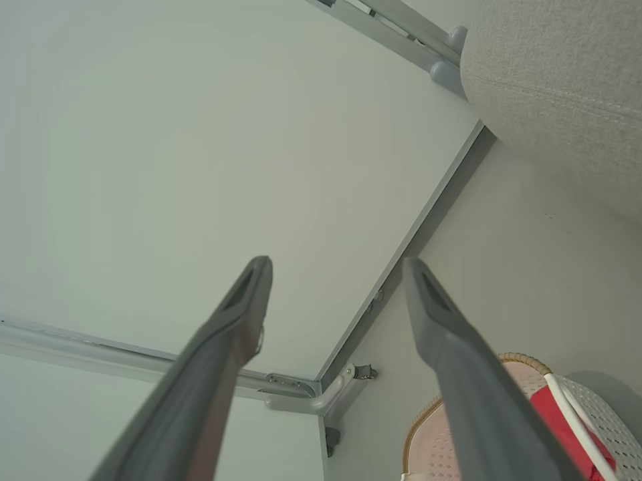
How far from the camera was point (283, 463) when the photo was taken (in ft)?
2.61

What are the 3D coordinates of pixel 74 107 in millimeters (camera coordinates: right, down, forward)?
(-478, -258, 625)

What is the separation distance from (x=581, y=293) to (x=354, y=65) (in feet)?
1.83

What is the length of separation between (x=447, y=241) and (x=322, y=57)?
0.50 m

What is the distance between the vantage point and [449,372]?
75mm

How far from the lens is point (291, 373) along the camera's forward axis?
104.6 centimetres

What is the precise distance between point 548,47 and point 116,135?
0.72 m

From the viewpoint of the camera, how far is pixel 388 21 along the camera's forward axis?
61.1 cm

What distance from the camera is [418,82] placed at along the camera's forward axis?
2.174ft

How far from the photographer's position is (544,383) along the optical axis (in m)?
0.40

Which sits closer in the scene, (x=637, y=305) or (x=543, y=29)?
(x=543, y=29)

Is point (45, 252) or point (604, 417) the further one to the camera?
point (45, 252)

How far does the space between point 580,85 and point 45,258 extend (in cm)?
101.0

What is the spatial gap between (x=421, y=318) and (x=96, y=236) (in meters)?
0.86

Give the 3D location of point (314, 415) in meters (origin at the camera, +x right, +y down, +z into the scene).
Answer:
(-0.017, 0.508, 0.944)

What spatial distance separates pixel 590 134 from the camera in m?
0.21

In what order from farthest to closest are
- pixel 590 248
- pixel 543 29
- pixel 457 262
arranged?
pixel 457 262 → pixel 590 248 → pixel 543 29

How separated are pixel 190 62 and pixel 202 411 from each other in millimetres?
695

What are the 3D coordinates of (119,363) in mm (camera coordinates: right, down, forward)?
(-540, 330, 872)

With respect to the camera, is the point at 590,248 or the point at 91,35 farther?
the point at 91,35

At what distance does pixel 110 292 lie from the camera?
83.0 cm

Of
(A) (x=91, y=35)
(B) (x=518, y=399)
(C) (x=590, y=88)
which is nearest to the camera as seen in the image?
(B) (x=518, y=399)

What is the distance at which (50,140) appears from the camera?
64.8 centimetres
